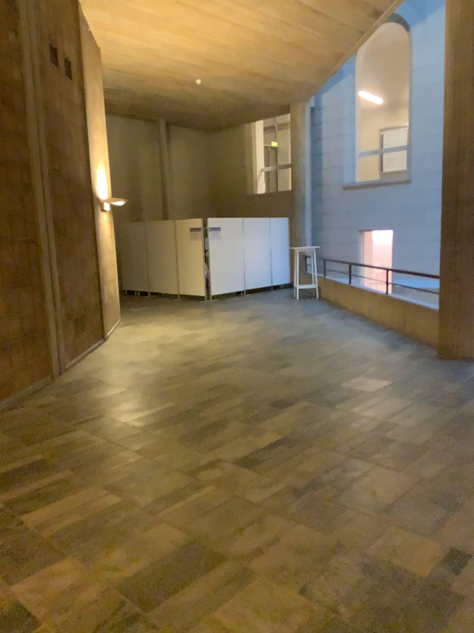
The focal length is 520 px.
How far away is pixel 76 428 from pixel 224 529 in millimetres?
1968

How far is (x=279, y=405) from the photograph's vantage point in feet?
15.3

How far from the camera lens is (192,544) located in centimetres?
261

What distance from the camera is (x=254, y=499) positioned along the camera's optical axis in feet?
9.92

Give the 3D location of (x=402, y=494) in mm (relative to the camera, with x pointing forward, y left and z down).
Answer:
(3010, -960, 1065)

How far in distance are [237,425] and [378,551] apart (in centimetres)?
187

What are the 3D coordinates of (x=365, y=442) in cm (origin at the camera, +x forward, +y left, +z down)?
(376, -93, 96)

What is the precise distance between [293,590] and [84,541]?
3.61 ft

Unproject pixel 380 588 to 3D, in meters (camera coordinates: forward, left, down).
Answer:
(2.25, -0.62, 1.20)

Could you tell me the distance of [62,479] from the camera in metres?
3.34

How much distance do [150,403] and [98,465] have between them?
132 centimetres

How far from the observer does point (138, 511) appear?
2924mm

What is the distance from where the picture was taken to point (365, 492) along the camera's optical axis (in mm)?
3059

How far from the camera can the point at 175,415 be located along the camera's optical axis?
177 inches

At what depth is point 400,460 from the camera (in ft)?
11.3

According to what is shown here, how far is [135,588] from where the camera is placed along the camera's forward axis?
230 cm
